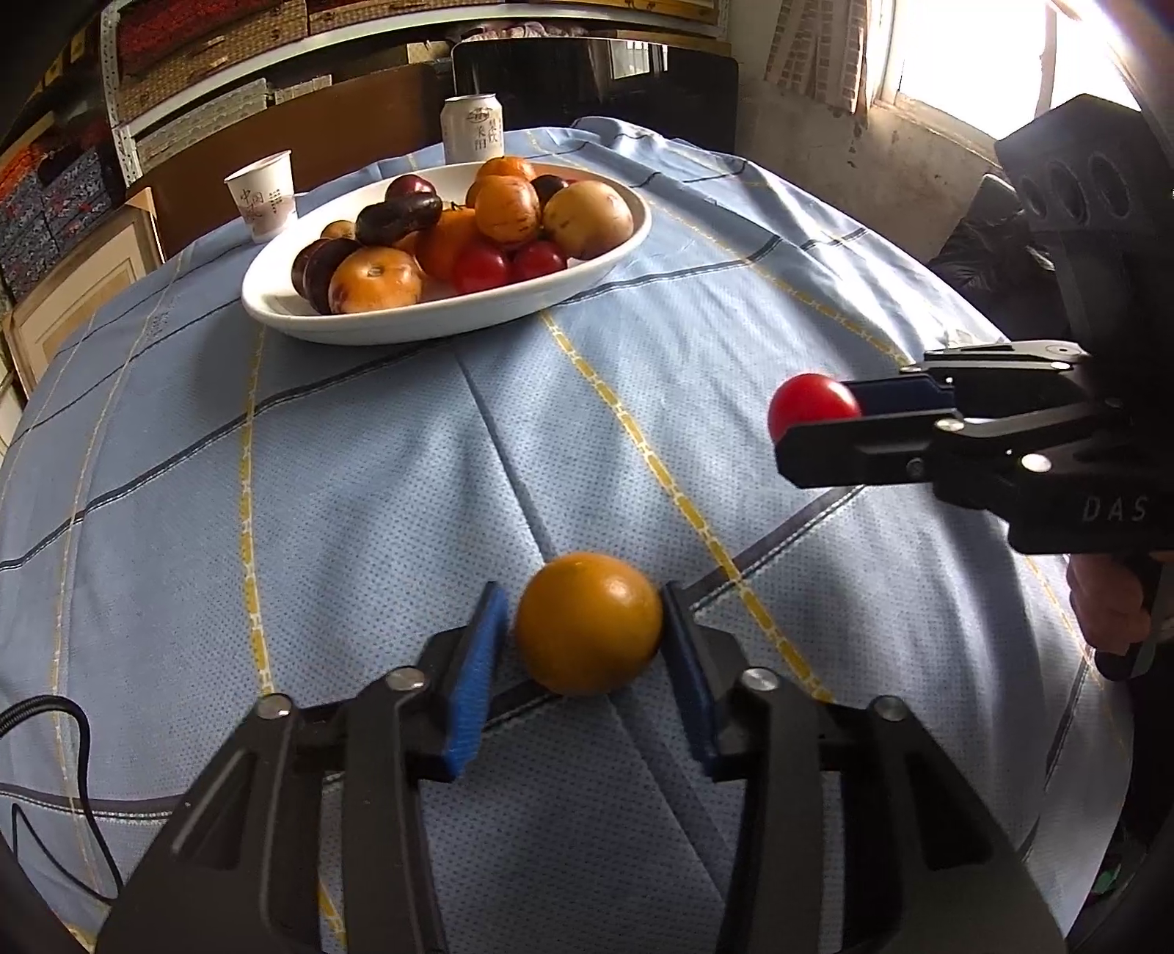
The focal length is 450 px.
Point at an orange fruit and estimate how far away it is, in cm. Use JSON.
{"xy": [588, 610], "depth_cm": 9.8}
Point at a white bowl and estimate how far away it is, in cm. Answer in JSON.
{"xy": [393, 323], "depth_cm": 16.3}
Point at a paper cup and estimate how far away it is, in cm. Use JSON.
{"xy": [263, 187], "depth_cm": 27.6}
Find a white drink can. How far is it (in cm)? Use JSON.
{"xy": [470, 120], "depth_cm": 33.8}
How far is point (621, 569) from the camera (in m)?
0.108
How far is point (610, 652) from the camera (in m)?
0.097
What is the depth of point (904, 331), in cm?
23.5
